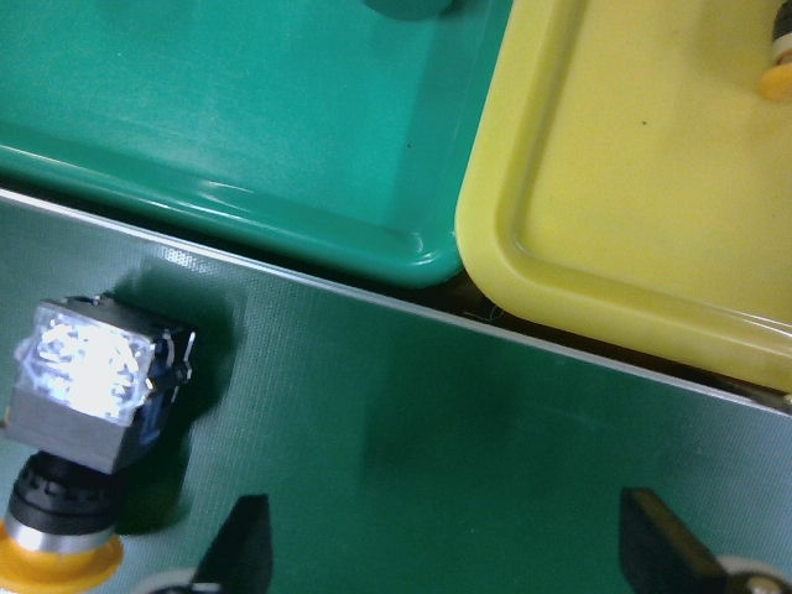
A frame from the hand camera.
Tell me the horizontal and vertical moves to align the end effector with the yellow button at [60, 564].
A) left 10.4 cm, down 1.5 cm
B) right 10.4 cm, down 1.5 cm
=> A
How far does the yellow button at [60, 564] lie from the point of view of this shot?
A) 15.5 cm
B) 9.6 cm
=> A
